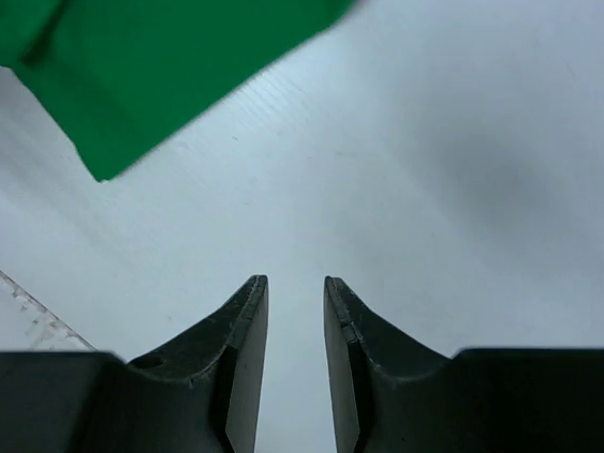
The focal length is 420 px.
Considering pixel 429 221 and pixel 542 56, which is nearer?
pixel 542 56

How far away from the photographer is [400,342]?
3.39 inches

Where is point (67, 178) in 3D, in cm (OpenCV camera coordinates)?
(-16.5, -3.4, 29.1)

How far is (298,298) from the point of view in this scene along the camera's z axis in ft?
0.997

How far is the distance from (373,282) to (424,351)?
207 mm

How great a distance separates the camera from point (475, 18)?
0.203 metres

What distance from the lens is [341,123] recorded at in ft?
0.782

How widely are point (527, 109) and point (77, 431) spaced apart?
241 millimetres

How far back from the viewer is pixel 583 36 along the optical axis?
19.8 cm

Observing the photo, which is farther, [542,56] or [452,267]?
[452,267]

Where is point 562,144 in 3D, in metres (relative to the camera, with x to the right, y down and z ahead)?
(0.137, -0.043, 0.222)

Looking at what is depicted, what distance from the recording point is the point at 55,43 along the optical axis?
243 mm

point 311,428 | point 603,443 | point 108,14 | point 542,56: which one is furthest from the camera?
point 311,428

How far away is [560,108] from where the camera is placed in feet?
0.703

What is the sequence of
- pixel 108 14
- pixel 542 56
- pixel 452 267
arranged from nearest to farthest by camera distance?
pixel 542 56
pixel 108 14
pixel 452 267

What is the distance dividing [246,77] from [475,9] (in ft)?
0.394

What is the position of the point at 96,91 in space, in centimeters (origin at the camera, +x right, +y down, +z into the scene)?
(-12.6, -8.3, 25.4)

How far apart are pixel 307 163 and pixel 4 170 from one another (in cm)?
22.2

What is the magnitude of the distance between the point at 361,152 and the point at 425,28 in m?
0.071

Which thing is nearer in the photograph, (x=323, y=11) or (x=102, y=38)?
(x=323, y=11)

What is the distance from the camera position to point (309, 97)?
235 millimetres

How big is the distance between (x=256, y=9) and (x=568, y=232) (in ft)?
0.698

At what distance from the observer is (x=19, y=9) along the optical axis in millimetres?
236
